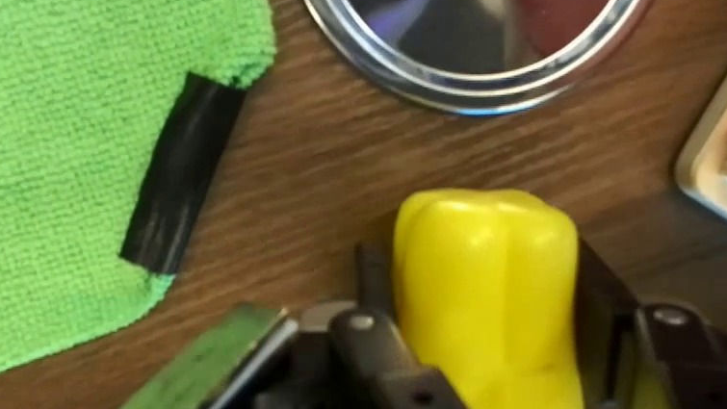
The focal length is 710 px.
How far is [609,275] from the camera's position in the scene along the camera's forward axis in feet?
0.482

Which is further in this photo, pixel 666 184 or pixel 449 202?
pixel 666 184

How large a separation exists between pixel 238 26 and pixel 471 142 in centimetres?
6.6

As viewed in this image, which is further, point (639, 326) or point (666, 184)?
point (666, 184)

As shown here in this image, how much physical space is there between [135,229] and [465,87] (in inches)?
3.53

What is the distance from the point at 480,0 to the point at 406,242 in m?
0.063

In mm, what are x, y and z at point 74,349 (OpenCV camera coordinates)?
(-75, 38, 184)

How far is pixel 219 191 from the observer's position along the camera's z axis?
18.0 centimetres

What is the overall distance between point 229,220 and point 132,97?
0.038m

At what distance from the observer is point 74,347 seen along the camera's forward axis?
184mm

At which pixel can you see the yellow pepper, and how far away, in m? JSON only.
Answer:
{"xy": [490, 296], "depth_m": 0.151}

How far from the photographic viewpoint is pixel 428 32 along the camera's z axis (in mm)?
174

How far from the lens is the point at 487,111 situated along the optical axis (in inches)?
7.17

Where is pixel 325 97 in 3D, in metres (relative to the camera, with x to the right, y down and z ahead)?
(-0.009, -0.027, 0.178)

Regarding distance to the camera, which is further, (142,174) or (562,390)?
(142,174)

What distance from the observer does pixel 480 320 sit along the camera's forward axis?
0.151 m

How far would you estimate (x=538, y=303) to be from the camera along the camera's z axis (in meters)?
0.152

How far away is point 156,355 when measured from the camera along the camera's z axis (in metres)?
0.187
